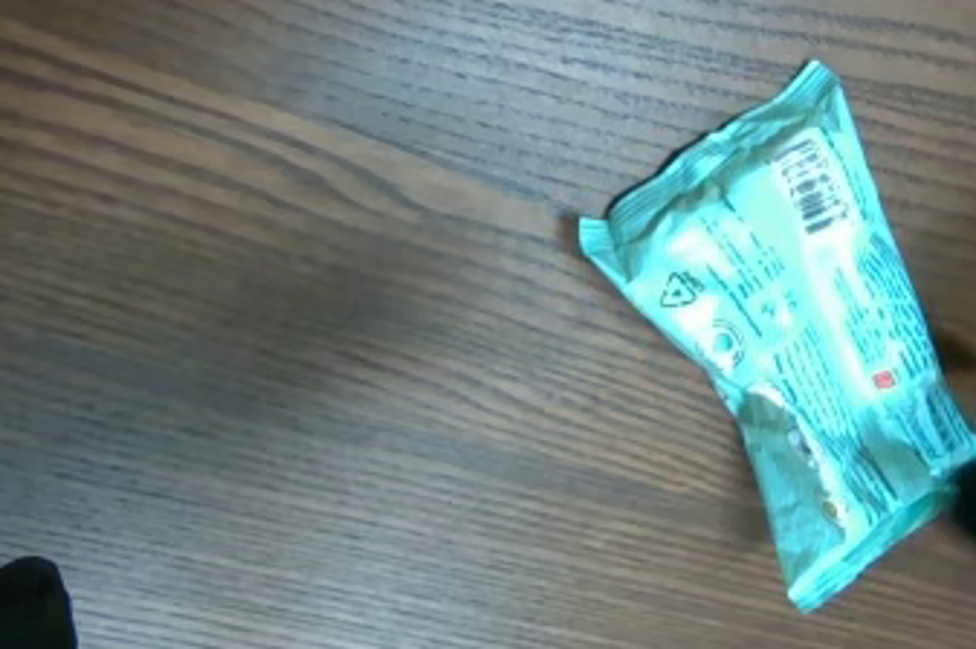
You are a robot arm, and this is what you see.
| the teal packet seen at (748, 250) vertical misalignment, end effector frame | down 3.4 centimeters |
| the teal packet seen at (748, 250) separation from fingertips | 17.7 centimeters |
